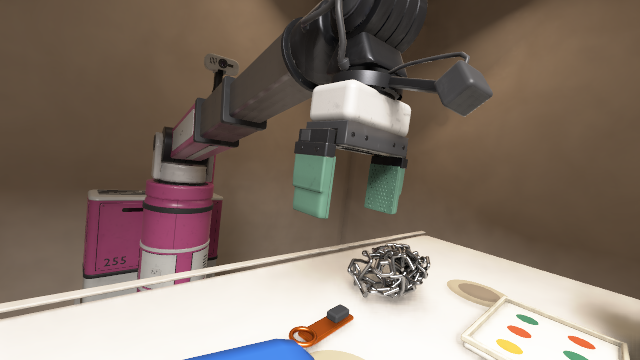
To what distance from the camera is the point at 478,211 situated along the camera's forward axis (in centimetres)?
176.2

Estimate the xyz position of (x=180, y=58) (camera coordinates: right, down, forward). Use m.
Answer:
(-0.793, -0.690, 1.507)

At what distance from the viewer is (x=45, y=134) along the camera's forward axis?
1.194 meters

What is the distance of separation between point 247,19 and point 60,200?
145.2 centimetres

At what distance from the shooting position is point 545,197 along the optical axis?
151.5 cm

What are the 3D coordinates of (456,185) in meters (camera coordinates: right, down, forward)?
(0.963, 0.039, 1.872)

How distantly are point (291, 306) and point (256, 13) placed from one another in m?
1.932

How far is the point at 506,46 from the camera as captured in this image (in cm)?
169.0

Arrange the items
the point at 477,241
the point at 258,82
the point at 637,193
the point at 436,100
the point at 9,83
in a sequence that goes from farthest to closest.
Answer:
the point at 436,100 → the point at 477,241 → the point at 637,193 → the point at 9,83 → the point at 258,82

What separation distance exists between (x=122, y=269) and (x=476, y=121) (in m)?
2.122

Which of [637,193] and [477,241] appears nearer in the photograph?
[637,193]

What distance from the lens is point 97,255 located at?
98.0 cm

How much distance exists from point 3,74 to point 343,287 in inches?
63.36

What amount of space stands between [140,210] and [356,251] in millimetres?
895

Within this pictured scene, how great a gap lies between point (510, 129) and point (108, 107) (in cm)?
227.0

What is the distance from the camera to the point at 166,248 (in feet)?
2.880

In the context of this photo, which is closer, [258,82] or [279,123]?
[258,82]

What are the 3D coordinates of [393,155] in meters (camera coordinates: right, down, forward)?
(0.074, -0.025, 0.266)

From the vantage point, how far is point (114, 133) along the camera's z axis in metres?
1.356

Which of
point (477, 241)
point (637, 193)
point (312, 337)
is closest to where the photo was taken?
point (312, 337)

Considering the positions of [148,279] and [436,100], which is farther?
[436,100]

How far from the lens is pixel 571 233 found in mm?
1429

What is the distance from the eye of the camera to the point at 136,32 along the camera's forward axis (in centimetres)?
136.0
